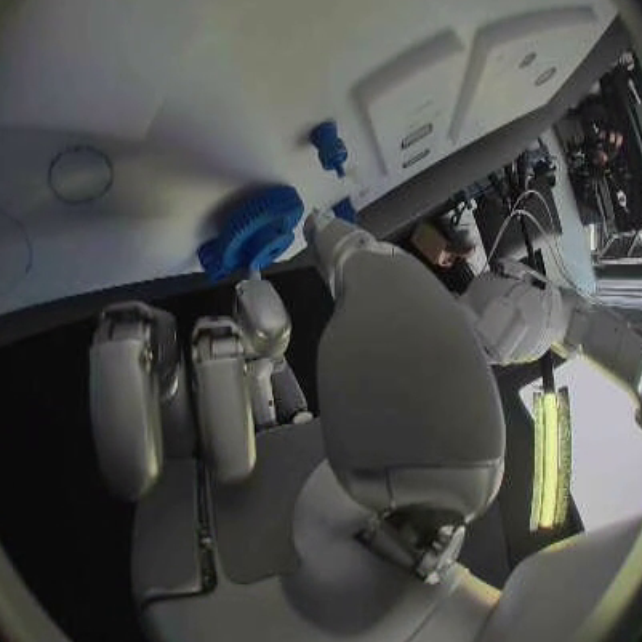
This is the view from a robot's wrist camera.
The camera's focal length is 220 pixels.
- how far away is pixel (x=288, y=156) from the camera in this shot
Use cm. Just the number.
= 9.3
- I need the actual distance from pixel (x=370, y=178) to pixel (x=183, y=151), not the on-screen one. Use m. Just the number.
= 0.151
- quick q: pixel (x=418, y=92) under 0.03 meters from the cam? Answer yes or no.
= No
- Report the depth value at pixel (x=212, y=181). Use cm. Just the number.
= 8.1
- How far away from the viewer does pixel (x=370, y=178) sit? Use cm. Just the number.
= 16.6
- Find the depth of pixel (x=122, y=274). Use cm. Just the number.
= 10.1
